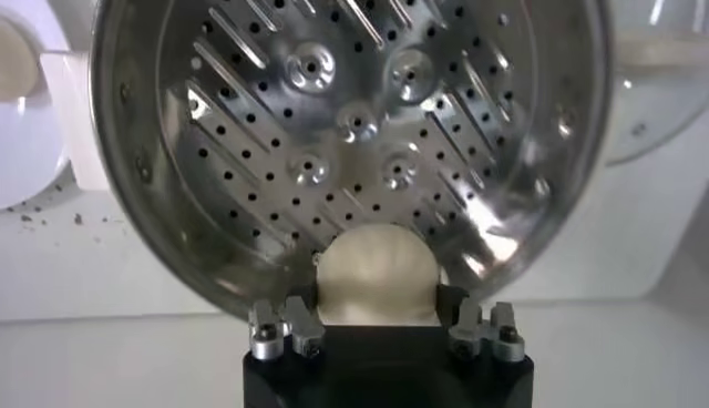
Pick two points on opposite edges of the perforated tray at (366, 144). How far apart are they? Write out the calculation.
Physical span ≈ 29.7 cm
Edges: (105, 158), (593, 158)
Span in pixels = 593 - 105 = 488 px
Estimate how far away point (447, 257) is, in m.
0.313
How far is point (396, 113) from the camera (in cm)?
27.8
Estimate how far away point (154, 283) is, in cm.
48.8
